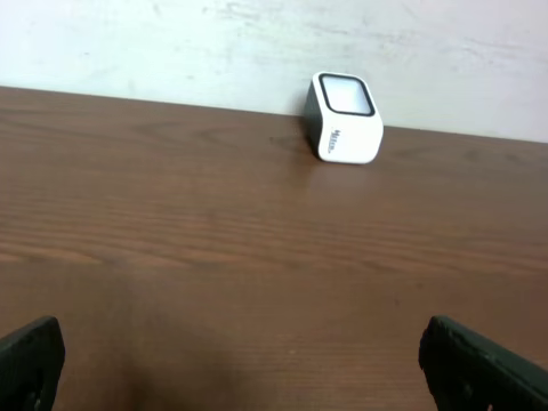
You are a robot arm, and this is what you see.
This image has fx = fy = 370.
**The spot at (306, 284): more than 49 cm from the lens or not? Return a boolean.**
False

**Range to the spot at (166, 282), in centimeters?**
About 28.4 cm from the camera.

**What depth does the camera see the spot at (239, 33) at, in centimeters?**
Looks like 50.0 cm.

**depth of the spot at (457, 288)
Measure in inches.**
I'd say 14.3 in.

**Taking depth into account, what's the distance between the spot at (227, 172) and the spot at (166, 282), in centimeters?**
Somewhere around 17.6 cm.

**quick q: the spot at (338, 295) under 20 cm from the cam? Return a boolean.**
False

